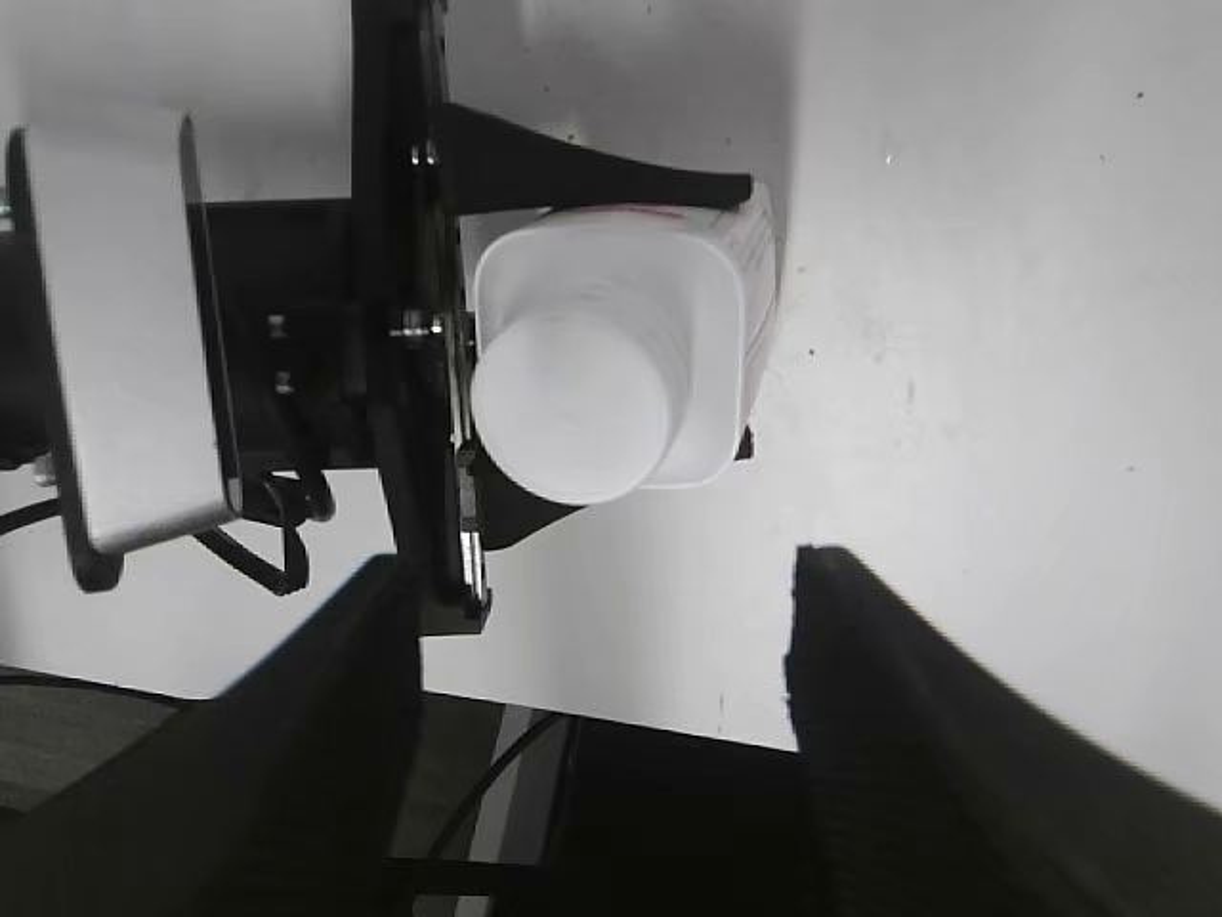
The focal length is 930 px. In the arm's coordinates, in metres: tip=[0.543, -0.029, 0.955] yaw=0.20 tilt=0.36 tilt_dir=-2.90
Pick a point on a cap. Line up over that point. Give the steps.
Cap: pixel (569, 405)
Spot straight below the gripper: (736, 398)
Error right in the image ~ -0.024 m
Error up in the image ~ 0.006 m
Image right, in the arm's axes = (cos(yaw), sin(yaw)) = (cos(0.20), sin(0.20)) = (0.980, 0.199)
Image up, in the arm's axes = (-sin(yaw), cos(yaw)) = (-0.199, 0.980)
Move = error right * image right + error up * image up = -0.024 * (0.980, 0.199) + 0.006 * (-0.199, 0.980) = (-0.025, 0.001) m
Goal = tip + move = (0.543, -0.029) + (-0.025, 0.001) = (0.518, -0.028) m
Length of the move = sqrt((-0.025)**2 + 0.001**2) = 0.025 m
Lined up before moving (within 0.02 m)? 0.025 >= 0.02, so no
